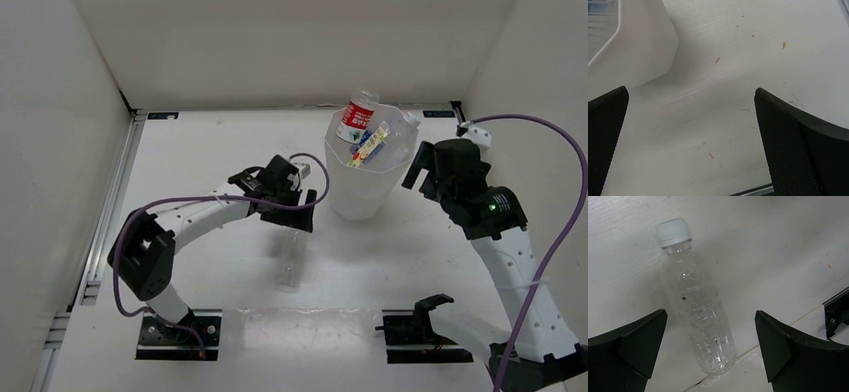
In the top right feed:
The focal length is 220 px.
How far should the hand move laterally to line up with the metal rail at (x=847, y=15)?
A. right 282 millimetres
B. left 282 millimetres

A

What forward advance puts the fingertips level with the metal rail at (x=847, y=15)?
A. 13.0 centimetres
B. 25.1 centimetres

B

